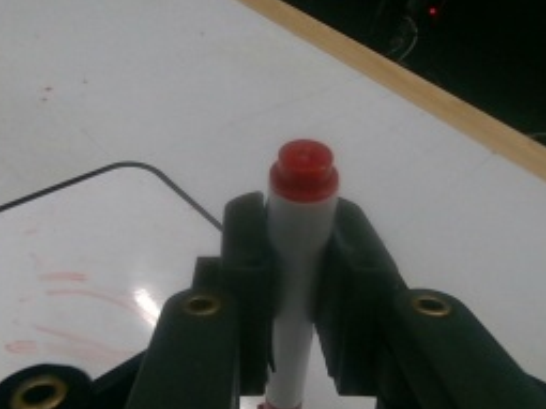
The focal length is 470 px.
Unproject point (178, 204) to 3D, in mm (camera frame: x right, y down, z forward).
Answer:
(-46, 0, 228)

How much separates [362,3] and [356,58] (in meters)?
1.18

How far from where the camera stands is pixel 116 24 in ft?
1.19

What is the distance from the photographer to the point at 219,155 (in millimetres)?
269

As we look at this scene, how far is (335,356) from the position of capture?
8.2 cm

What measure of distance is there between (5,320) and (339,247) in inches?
5.43

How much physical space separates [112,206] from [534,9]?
1.67 metres

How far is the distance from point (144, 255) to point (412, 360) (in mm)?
154

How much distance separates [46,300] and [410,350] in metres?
0.15

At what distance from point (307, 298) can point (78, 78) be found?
0.26 meters

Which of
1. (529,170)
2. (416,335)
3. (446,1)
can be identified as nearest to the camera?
(416,335)

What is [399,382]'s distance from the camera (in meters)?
0.07

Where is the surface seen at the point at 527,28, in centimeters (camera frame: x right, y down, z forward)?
(80.3, -55.4, 152.3)

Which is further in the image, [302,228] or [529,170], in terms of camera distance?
[529,170]

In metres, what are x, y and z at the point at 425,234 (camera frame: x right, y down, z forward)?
(0.083, 0.017, 0.259)

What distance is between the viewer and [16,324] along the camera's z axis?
161 millimetres

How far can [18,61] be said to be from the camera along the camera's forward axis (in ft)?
0.97

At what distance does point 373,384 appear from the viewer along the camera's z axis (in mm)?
80

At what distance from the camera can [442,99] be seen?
0.44m

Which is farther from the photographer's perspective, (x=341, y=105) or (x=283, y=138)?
(x=341, y=105)

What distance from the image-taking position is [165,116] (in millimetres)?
286

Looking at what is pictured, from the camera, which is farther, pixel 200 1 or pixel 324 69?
pixel 200 1

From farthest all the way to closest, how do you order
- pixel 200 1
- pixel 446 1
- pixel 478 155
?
pixel 446 1 → pixel 200 1 → pixel 478 155
